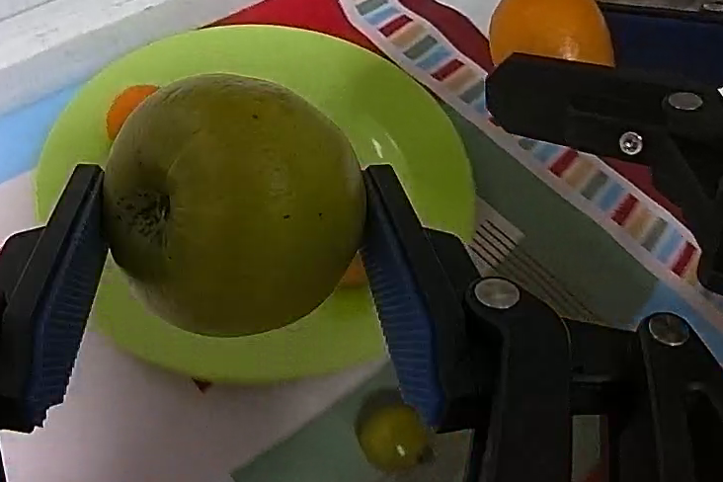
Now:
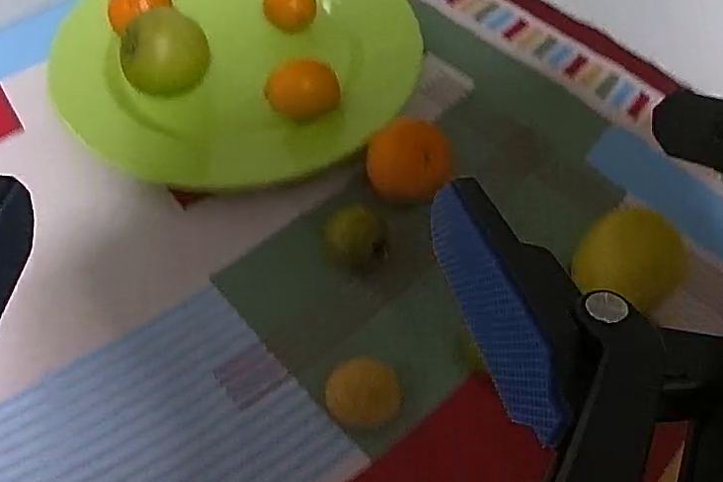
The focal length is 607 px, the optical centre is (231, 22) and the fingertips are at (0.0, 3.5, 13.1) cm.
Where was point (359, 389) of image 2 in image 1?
out of view
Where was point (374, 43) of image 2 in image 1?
[417, 183]
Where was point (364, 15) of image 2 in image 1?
[404, 137]
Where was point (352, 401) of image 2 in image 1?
out of view
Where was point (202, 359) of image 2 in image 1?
out of view
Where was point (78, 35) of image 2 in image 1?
[70, 148]
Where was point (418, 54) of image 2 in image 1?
[467, 197]
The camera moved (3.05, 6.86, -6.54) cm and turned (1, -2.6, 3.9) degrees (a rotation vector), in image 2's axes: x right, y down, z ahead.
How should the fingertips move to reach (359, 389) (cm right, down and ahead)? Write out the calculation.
Same point in image 1: out of view, so can't triangulate
Estimated depth: about 18.9 cm
Right of the camera: about 4.7 cm
Down from the camera: about 13.4 cm
Offset = (right, down, depth) - fingertips = (4.7, 13.4, 18.9) - (0.0, 3.5, 13.1) = (4.7, 9.9, 5.8) cm
Between the fingers? no
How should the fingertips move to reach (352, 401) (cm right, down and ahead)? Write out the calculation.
Same point in image 1: out of view, so can't triangulate
Estimated depth: about 18.7 cm
Right of the camera: about 4.4 cm
Down from the camera: about 13.8 cm
Offset = (right, down, depth) - fingertips = (4.4, 13.8, 18.7) - (0.0, 3.5, 13.1) = (4.4, 10.3, 5.6) cm
Between the fingers? no
